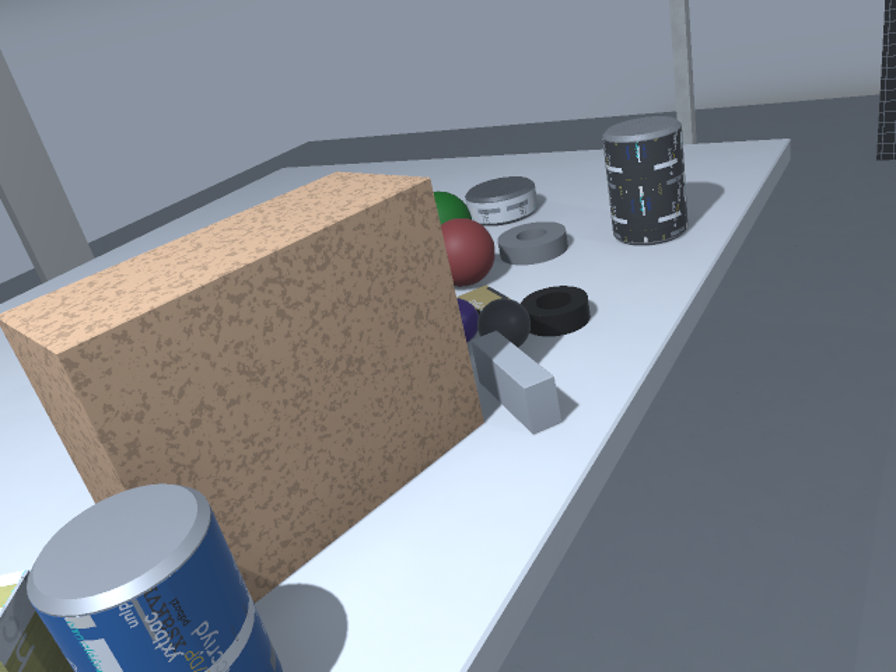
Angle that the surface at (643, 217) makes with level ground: 90°
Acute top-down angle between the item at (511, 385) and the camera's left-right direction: 67°
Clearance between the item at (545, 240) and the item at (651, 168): 4.7 centimetres
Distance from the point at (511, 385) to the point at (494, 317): 9.4 centimetres
